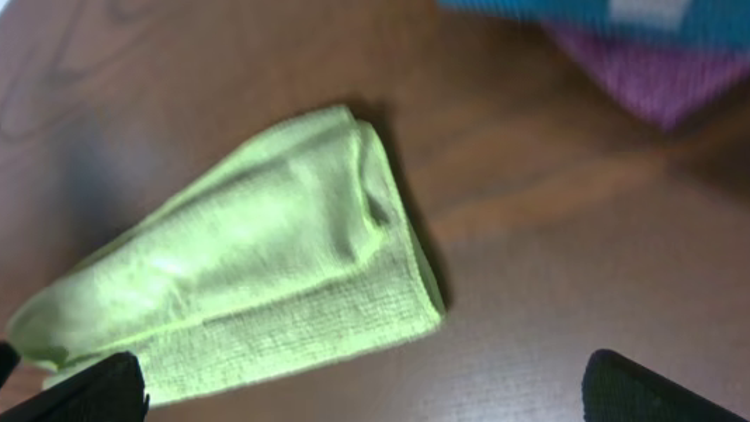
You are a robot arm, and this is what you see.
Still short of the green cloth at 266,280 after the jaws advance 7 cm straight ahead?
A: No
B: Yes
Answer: B
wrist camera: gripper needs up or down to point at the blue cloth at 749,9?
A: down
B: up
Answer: B
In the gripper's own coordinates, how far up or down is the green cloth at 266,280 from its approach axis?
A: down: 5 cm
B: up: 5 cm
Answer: A
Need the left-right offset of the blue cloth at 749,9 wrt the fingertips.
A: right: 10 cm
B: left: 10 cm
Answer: A
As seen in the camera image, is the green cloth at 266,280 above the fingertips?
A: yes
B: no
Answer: A
